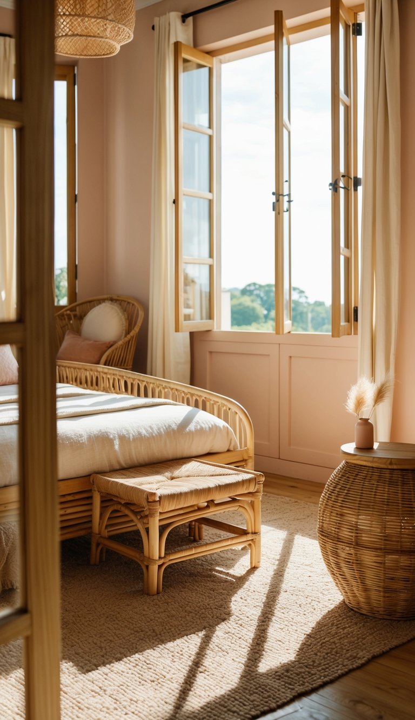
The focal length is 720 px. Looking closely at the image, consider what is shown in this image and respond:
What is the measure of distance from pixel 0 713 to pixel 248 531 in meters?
1.72

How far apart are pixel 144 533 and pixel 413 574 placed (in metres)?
0.86

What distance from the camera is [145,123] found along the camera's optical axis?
5.05m

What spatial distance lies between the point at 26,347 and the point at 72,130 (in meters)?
4.79

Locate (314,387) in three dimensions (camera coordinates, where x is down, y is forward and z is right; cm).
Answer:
(16, 414, 62)

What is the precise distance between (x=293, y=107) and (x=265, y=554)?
11.6ft

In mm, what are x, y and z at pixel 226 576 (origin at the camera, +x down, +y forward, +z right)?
(783, 2598, 69)

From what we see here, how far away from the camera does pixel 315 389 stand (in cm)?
414

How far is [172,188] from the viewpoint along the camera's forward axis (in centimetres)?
474

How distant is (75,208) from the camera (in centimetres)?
535

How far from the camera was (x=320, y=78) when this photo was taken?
479 centimetres

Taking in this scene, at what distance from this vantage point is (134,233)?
17.0 ft

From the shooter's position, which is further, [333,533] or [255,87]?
[255,87]

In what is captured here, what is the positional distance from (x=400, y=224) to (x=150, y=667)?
2530 millimetres

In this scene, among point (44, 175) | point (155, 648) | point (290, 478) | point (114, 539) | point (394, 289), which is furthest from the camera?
point (290, 478)

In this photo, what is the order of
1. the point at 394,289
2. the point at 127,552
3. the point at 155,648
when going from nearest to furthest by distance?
the point at 155,648 → the point at 127,552 → the point at 394,289

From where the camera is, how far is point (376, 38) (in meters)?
3.55

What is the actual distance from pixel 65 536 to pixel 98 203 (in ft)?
11.1

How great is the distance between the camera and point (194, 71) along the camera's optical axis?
14.8 ft

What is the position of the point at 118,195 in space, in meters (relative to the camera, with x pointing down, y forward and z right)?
(-1.21, 5.31, -0.66)

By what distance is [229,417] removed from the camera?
314cm

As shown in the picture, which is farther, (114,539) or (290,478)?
(290,478)

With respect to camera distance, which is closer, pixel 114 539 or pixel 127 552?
pixel 127 552
